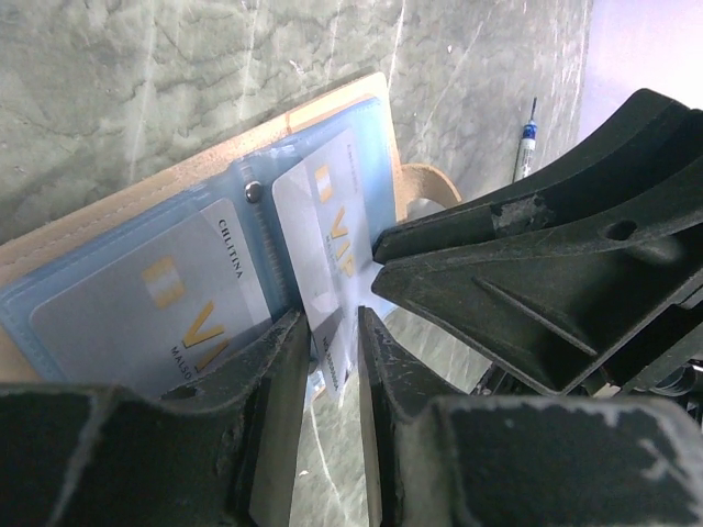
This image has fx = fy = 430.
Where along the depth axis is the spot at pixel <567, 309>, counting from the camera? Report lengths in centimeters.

15 centimeters

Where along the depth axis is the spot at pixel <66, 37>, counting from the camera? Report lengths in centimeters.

9 centimeters

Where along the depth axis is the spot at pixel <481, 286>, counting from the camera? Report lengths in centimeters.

15 centimeters

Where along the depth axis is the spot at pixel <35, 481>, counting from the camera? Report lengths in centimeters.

3 centimeters

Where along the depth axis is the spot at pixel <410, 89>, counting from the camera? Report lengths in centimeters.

19 centimeters

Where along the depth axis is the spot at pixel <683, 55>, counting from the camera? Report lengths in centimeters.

49 centimeters

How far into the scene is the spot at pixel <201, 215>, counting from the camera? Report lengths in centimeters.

11 centimeters

